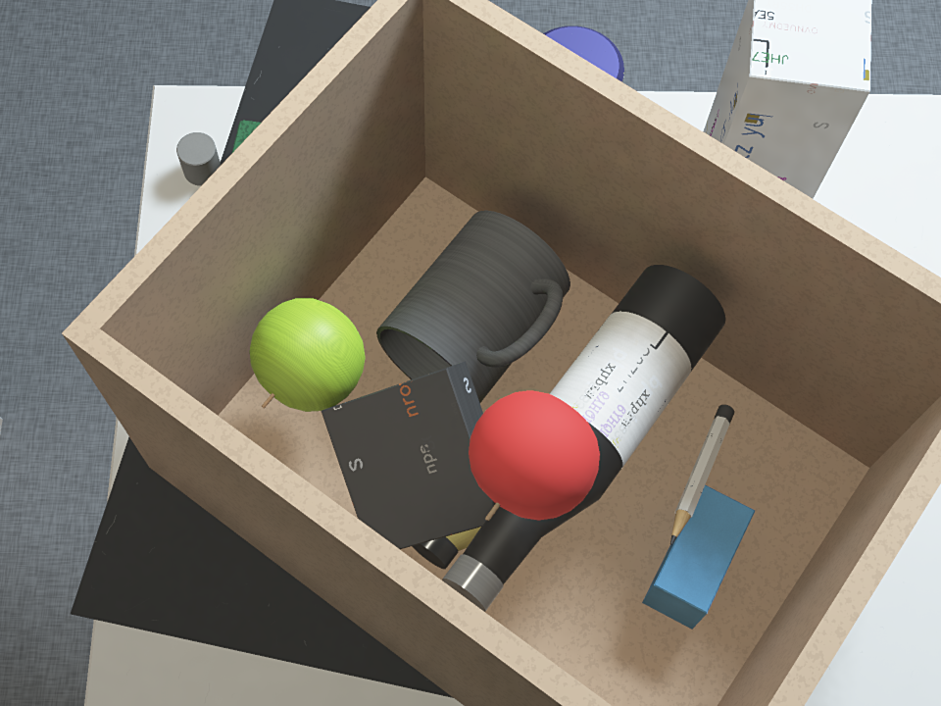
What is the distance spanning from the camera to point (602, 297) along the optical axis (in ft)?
3.014

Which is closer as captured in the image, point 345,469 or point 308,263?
point 345,469

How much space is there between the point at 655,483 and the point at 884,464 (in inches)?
5.85

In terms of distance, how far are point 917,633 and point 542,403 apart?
1.124 feet

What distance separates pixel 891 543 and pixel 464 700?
0.945ft

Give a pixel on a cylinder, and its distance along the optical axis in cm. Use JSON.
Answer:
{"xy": [198, 157], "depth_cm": 92.4}

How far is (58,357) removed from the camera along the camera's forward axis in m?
1.725

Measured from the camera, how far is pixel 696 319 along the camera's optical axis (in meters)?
0.774

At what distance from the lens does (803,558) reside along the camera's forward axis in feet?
2.784

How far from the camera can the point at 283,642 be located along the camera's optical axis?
2.698 ft

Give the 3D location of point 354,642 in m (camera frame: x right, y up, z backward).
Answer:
(-0.073, -0.183, -0.823)

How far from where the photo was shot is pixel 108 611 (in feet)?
2.714

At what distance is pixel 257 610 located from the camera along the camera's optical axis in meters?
0.830

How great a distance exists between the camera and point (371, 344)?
0.900 meters

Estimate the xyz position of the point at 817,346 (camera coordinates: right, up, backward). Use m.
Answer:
(0.211, 0.004, -0.794)

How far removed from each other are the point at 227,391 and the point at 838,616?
43.1 cm

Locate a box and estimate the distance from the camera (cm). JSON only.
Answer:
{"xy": [699, 559], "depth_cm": 79.5}

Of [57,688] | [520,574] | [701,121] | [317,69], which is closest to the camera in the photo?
[317,69]

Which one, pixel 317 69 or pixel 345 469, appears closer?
pixel 317 69
